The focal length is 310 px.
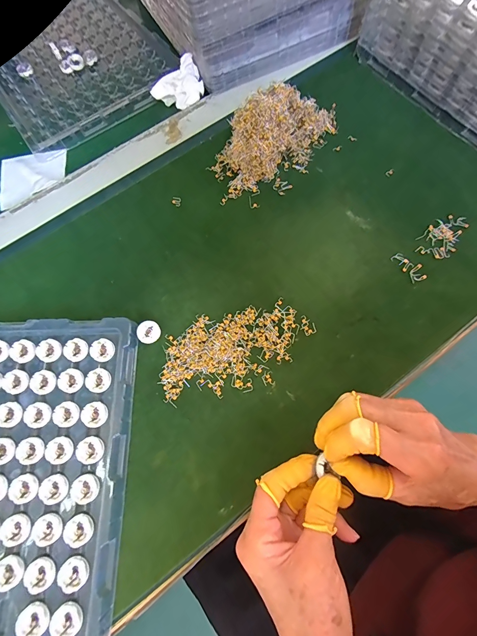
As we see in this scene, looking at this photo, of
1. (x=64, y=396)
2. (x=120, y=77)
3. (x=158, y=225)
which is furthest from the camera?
(x=120, y=77)

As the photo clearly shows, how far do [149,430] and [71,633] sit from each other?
157mm

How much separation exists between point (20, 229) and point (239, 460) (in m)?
0.37

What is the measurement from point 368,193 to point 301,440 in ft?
0.96

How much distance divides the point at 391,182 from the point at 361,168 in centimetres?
4.0

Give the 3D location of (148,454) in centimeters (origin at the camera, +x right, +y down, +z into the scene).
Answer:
(-8.5, 12.9, 29.0)

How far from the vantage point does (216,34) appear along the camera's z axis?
37.7 cm

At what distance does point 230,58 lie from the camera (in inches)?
16.02

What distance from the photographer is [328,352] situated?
31.4 cm

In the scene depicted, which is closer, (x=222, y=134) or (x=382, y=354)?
(x=382, y=354)

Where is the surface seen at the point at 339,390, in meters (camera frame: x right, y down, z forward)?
(0.099, 0.070, 0.301)

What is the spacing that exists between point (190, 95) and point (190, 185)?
151 millimetres

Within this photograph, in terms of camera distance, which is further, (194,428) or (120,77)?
(120,77)

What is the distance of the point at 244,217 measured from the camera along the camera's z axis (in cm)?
36.6

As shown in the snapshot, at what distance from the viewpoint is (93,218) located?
377mm

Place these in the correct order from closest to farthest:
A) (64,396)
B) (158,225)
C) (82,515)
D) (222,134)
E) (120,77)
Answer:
(82,515) → (64,396) → (158,225) → (222,134) → (120,77)

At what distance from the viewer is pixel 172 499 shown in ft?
0.92

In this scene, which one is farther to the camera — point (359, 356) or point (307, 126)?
point (307, 126)

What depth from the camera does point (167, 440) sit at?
29.3 cm

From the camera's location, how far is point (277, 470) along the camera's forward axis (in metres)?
0.23

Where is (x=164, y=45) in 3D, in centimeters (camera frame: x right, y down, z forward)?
(-11.5, -42.4, 47.8)

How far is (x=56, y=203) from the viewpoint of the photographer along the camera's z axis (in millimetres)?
390

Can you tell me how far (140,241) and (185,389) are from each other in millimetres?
183
